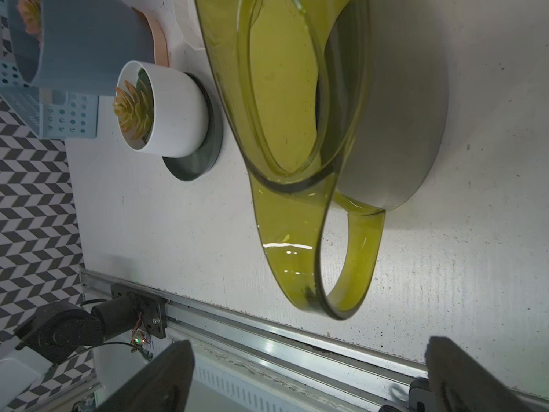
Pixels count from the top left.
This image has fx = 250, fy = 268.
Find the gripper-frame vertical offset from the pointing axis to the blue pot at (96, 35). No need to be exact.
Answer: You'd move 12 centimeters up.
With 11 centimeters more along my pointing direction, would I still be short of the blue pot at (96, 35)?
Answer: yes
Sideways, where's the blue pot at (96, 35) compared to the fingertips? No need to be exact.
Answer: It's 22 centimeters left.
